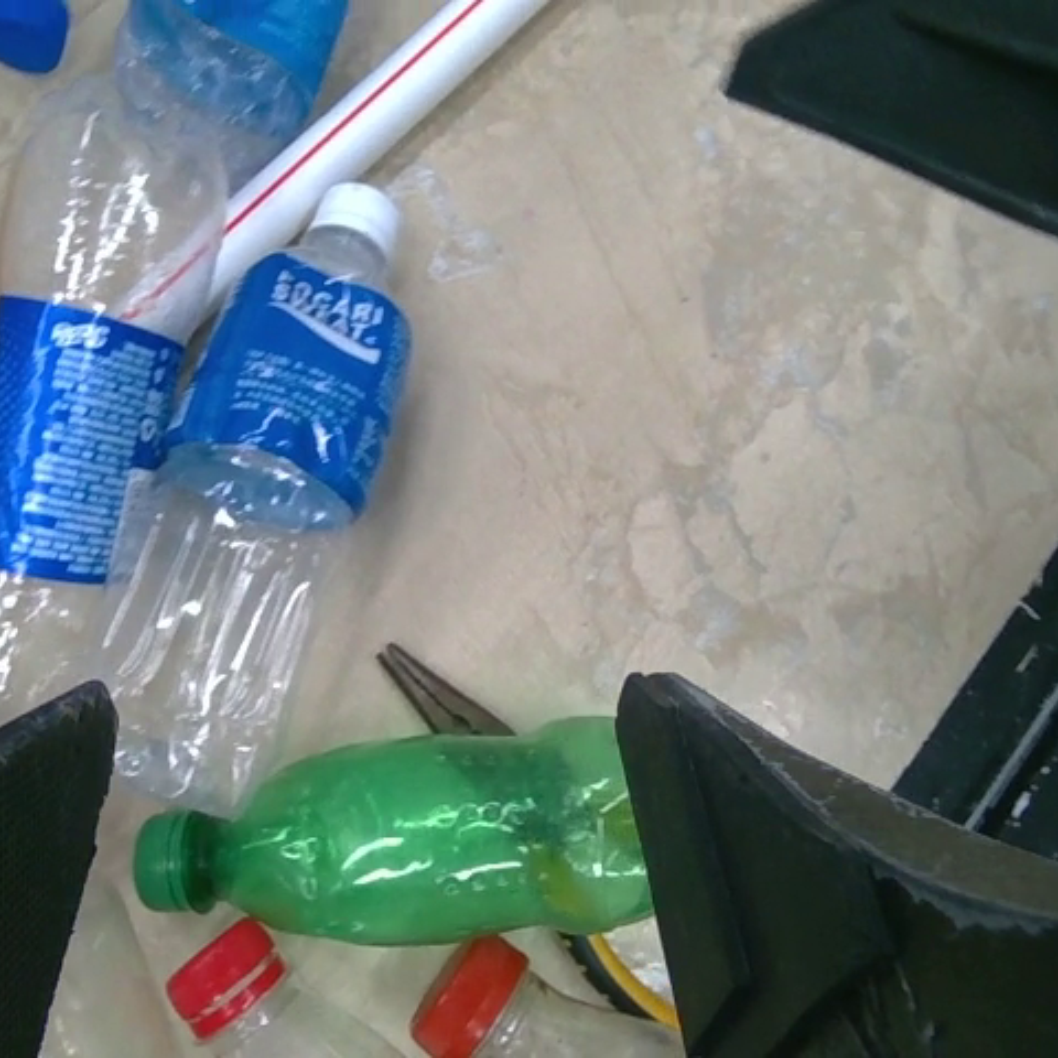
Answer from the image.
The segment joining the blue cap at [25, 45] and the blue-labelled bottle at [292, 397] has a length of 18 cm.
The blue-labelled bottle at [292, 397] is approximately 6 cm in width.
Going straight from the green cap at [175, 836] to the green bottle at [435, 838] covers 8 cm.
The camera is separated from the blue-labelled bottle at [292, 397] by 28 cm.
